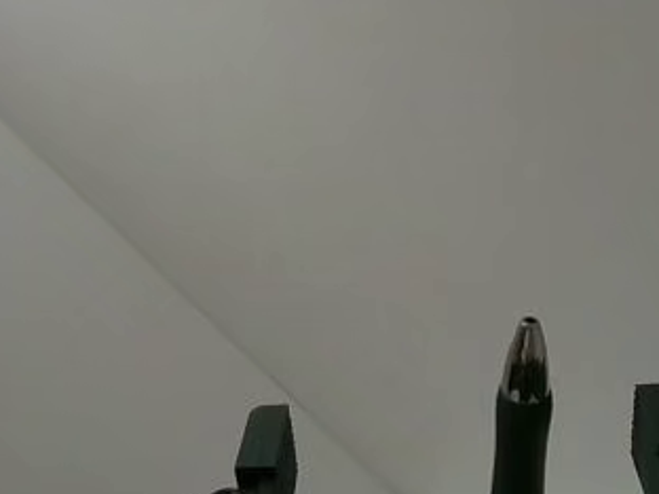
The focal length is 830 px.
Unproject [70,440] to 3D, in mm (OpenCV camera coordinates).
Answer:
(-212, 159, 743)

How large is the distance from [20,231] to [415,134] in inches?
18.27

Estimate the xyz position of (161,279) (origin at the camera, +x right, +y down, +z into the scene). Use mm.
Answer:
(-152, 28, 800)

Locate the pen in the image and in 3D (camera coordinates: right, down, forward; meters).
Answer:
(522, 438), at (0.034, 0.034, 0.147)

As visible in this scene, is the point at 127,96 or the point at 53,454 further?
the point at 53,454

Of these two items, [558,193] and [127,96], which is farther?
[127,96]

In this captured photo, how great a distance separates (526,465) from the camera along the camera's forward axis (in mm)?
149

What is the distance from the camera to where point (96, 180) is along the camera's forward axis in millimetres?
736

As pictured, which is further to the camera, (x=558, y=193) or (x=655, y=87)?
(x=558, y=193)

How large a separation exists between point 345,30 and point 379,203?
0.124m

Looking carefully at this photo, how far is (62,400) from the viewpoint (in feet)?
2.440

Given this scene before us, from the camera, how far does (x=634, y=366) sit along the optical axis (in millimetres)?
422

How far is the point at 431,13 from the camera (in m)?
0.322

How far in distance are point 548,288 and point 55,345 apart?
475mm

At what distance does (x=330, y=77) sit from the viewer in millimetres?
402

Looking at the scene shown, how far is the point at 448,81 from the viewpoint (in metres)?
0.347

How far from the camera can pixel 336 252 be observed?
0.543 m

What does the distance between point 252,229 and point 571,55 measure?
1.130 ft
